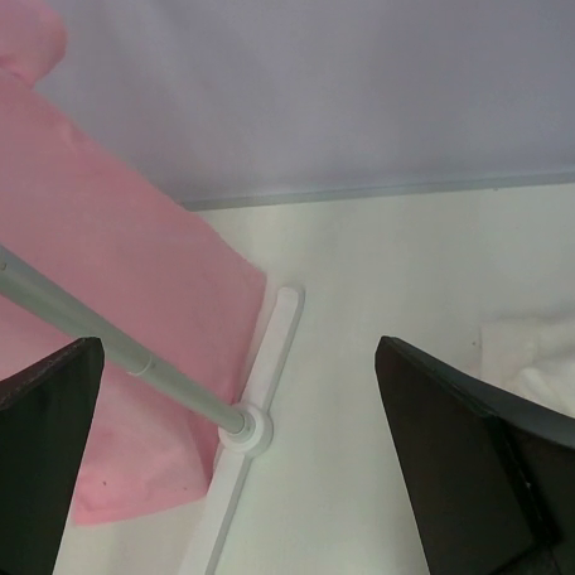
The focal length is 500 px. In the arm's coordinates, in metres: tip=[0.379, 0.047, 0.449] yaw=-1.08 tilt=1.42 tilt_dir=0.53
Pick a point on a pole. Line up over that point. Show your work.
Pole: at (62, 303)
Spot straight below the gripper: (369, 505)
Error right in the image ≈ -0.132 m
Error up in the image ≈ 0.076 m
Image right, in the arm's axes = (cos(yaw), sin(yaw)) = (cos(-1.08), sin(-1.08)) = (0.471, -0.882)
Image up, in the arm's axes = (-sin(yaw), cos(yaw)) = (0.882, 0.471)
Move = error right * image right + error up * image up = -0.132 * (0.471, -0.882) + 0.076 * (0.882, 0.471) = (0.005, 0.152) m
Goal = tip + move = (0.379, 0.047) + (0.005, 0.152) = (0.384, 0.199) m
Distance to move = sqrt(0.005^2 + 0.152^2) = 0.152 m
Lined up before the move (within 0.02 m)? 0.152 >= 0.02, so no
